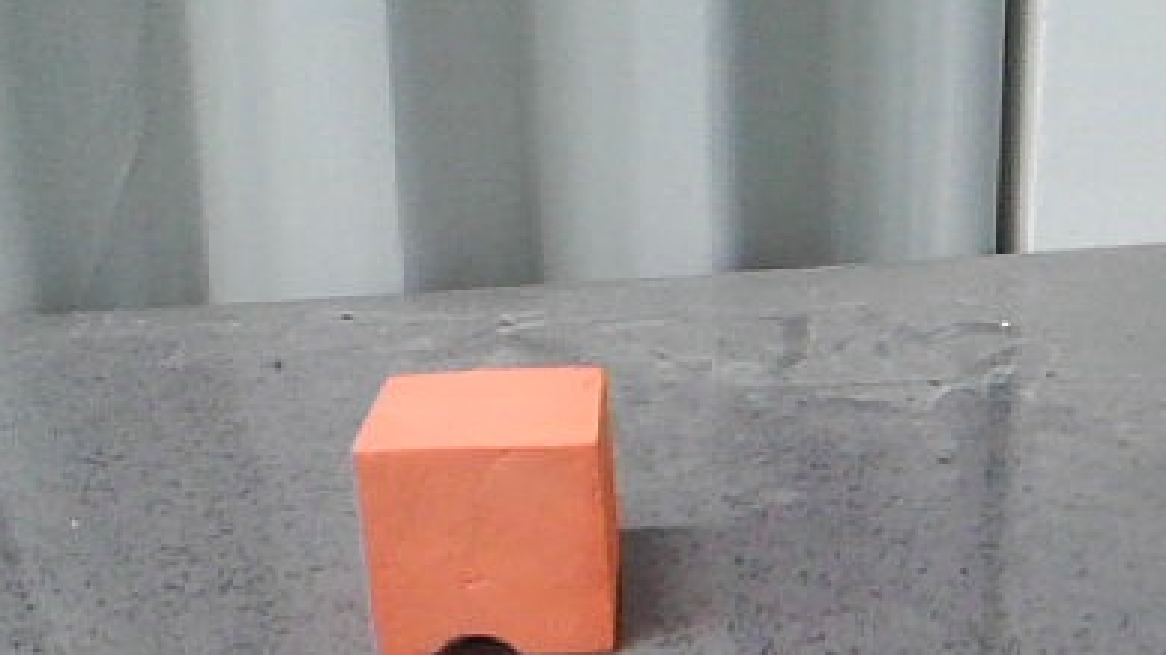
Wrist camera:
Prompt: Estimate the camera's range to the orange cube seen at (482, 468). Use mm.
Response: about 363mm

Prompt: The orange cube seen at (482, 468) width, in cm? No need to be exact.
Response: about 6cm

